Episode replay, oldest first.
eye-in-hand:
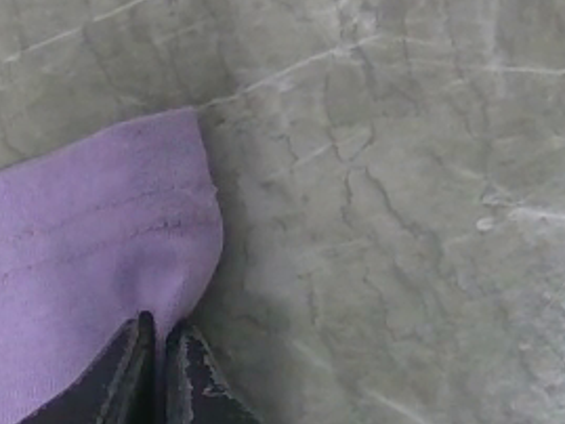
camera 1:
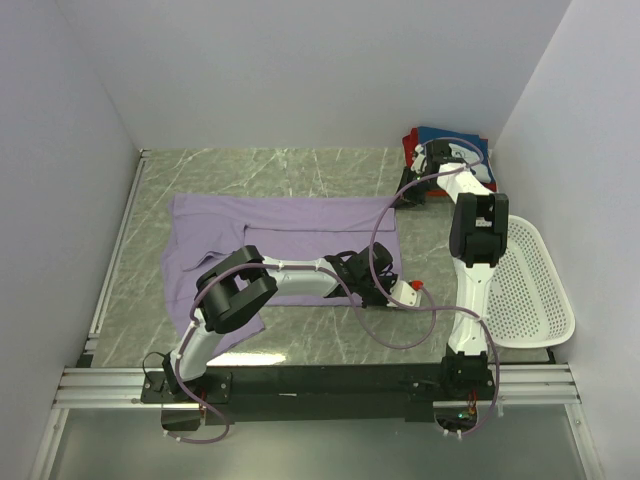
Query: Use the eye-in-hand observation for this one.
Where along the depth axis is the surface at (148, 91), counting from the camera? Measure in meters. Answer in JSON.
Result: {"answer_m": 0.152}
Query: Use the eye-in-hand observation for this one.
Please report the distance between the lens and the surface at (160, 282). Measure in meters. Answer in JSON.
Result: {"answer_m": 0.151}
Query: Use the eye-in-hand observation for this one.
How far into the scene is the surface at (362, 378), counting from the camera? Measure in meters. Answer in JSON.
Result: {"answer_m": 0.149}
